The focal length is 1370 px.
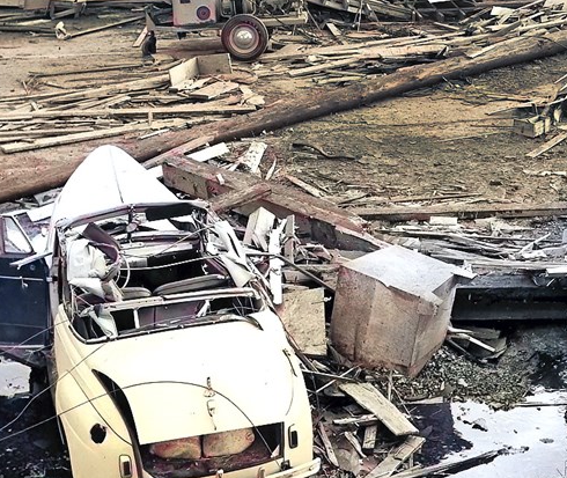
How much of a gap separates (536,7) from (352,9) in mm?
3098

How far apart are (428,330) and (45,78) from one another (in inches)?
419

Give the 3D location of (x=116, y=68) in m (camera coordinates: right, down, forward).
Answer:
(-2.42, -2.47, 19.91)

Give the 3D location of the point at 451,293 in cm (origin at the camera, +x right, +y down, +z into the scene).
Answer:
(132, 42, 1073)

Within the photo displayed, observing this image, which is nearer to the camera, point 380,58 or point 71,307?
point 71,307

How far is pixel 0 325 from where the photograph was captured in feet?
35.8

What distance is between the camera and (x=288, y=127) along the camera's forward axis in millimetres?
16986

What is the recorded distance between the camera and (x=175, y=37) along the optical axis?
21129 mm

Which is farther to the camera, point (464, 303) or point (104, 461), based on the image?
point (464, 303)

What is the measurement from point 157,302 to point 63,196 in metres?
2.29

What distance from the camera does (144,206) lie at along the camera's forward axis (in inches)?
421

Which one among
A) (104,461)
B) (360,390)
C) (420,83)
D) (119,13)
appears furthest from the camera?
(119,13)

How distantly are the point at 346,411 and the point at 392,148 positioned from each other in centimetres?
651

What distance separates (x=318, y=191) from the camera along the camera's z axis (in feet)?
48.8

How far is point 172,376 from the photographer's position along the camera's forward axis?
869 cm

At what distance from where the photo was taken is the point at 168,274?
1021 centimetres

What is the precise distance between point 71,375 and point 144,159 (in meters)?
6.92

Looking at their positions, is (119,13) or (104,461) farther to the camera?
(119,13)

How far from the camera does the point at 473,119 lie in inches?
684

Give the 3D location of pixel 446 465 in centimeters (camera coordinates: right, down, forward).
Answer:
(112, 156, 957)

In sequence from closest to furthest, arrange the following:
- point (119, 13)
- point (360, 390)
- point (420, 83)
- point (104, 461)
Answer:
point (104, 461) → point (360, 390) → point (420, 83) → point (119, 13)

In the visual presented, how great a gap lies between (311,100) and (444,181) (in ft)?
9.38

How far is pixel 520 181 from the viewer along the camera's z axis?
15.2 m
